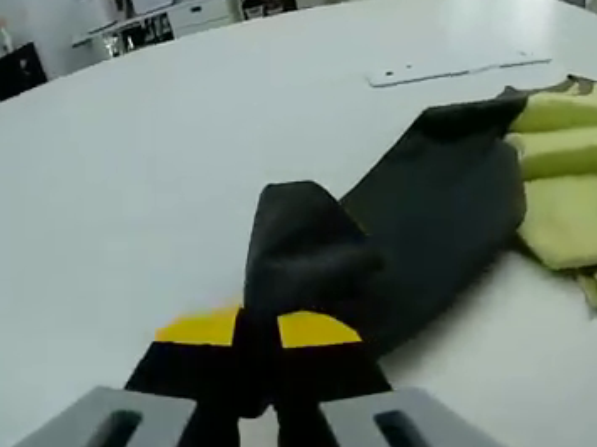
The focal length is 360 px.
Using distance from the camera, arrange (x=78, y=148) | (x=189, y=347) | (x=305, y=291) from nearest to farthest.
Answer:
1. (x=189, y=347)
2. (x=305, y=291)
3. (x=78, y=148)

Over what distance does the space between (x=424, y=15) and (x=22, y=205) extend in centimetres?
78.8

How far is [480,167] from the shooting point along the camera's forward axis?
0.236 m

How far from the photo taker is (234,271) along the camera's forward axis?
8.68 inches

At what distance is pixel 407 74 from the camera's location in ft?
1.306

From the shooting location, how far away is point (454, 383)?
0.473ft

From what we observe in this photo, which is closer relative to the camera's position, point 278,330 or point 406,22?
point 278,330

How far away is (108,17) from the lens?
175.5 cm

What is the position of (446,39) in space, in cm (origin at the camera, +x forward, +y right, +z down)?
(48.6, 25.1, -28.3)

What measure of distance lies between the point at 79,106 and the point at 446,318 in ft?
2.303

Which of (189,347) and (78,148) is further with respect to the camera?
(78,148)

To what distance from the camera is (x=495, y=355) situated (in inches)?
5.84

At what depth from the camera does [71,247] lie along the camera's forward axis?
10.17 inches

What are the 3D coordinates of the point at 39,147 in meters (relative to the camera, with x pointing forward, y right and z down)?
(0.457, -0.420, -0.109)

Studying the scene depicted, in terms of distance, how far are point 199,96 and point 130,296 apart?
0.342 m

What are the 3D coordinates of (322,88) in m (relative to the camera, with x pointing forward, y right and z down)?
(0.410, 0.031, -0.163)

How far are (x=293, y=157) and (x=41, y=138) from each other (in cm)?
48.6

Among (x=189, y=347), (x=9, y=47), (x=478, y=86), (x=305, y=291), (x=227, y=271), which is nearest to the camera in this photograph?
(x=189, y=347)

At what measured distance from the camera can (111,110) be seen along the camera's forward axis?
20.09 inches

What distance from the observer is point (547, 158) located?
0.225m

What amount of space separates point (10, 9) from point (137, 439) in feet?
8.713

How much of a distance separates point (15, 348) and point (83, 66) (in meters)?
2.636

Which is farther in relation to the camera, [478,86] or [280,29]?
[280,29]
